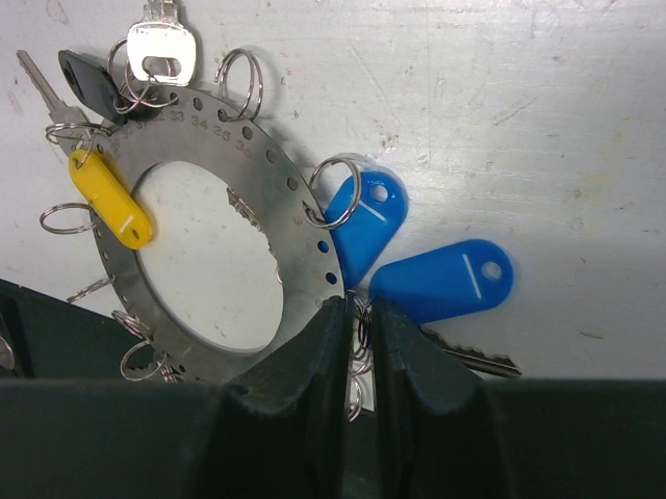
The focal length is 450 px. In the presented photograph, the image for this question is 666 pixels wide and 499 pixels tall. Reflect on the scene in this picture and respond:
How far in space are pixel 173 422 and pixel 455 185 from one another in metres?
0.111

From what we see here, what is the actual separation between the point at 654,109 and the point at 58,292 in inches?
11.45

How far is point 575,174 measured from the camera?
0.111m

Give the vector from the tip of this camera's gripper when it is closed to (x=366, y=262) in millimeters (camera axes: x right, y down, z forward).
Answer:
(2, -14, 2)

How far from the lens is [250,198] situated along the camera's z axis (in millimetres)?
163

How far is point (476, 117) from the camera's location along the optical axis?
11.9cm

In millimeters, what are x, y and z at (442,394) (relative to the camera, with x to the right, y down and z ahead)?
(17, 23, 69)

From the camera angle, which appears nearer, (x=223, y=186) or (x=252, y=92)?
(x=252, y=92)

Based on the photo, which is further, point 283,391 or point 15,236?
point 15,236

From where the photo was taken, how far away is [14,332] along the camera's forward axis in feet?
0.999

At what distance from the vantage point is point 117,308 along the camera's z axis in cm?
24.3

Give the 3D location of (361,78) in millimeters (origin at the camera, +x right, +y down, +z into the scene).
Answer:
(9, -50, 131)

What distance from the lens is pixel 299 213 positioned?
15.4cm

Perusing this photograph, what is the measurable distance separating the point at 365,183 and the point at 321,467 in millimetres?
83

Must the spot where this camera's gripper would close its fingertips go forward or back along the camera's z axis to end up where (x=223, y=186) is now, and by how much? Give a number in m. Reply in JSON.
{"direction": "forward", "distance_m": 0.026}

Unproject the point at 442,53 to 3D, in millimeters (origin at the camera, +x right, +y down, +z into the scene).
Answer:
(29, -52, 117)

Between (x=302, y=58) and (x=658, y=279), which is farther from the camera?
(x=302, y=58)

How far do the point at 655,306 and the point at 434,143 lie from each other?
74mm

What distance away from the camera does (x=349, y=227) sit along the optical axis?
0.148 metres

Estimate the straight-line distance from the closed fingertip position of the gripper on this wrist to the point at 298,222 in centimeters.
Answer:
3.5

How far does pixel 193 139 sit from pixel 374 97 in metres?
0.072

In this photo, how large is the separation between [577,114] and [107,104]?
16.0cm

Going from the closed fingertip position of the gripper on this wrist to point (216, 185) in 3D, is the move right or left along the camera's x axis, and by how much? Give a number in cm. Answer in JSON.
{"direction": "left", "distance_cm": 5.3}

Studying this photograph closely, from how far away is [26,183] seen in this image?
0.243 meters

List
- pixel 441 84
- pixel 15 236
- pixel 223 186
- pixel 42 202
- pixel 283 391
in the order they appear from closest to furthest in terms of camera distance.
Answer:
pixel 283 391 < pixel 441 84 < pixel 223 186 < pixel 42 202 < pixel 15 236

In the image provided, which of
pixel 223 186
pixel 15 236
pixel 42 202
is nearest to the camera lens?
pixel 223 186

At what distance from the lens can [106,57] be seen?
180mm
